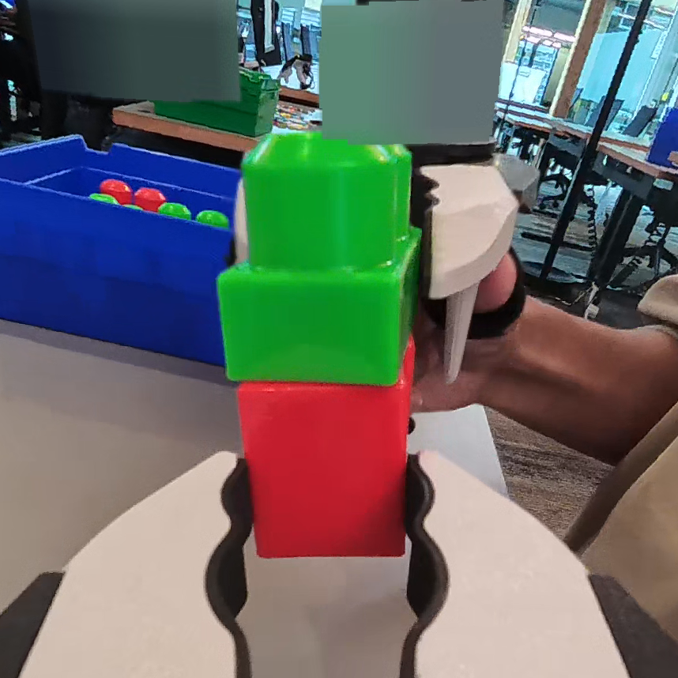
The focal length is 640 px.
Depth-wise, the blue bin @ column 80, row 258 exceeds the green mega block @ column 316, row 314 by 14.1 in.
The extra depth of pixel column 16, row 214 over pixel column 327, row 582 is 6.6 in.
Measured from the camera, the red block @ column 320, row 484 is 4.8 in away.
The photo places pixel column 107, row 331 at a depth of 19.4 in.
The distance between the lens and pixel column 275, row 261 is 4.4 in.
